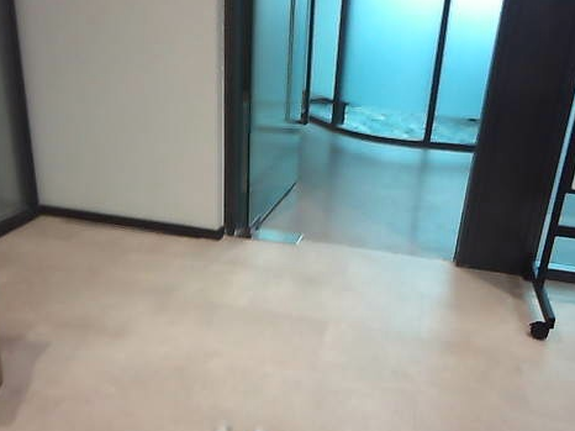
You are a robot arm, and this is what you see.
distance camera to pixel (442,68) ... 3.680 m
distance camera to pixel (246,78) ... 2.399 m
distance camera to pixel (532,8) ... 2.033 m
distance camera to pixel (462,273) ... 2.380 m
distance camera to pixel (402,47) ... 3.883 m
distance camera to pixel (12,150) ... 2.632 m
